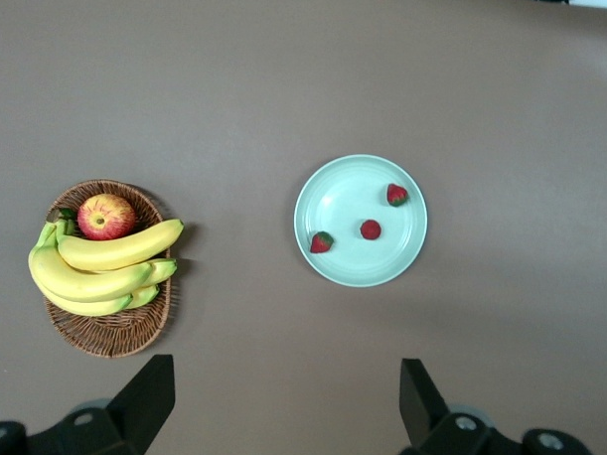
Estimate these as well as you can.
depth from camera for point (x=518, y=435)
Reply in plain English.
The camera is separated from point (x=518, y=435) by 605 mm.
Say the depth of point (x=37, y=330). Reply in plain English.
The estimated depth of point (x=37, y=330) from the camera is 651 mm.
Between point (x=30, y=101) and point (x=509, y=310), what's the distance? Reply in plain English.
The vector from point (x=30, y=101) to point (x=509, y=310) has a length of 829 mm.
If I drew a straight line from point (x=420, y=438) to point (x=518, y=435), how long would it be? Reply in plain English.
From point (x=420, y=438) to point (x=518, y=435) it is 641 mm.
